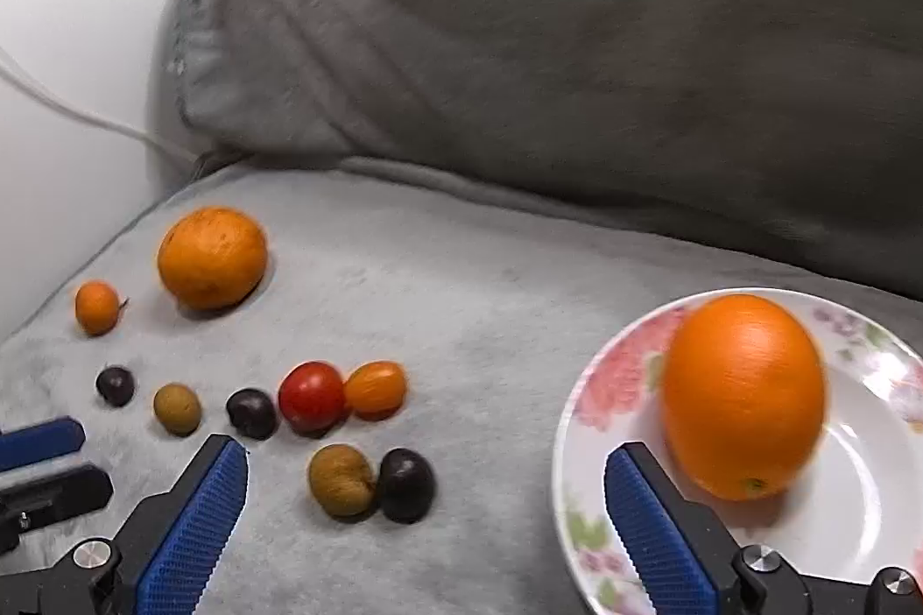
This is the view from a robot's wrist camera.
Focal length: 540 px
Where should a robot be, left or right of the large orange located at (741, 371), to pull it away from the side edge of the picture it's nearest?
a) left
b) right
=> a) left
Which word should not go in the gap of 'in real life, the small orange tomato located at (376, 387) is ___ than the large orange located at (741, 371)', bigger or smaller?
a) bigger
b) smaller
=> a) bigger
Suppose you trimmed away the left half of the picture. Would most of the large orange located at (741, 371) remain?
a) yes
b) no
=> a) yes
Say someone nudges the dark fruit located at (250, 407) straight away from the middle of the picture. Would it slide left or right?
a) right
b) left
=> b) left
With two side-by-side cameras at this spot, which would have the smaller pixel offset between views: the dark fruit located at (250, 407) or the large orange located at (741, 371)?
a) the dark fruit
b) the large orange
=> a) the dark fruit
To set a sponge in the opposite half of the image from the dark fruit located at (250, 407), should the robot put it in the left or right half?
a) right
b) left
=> a) right
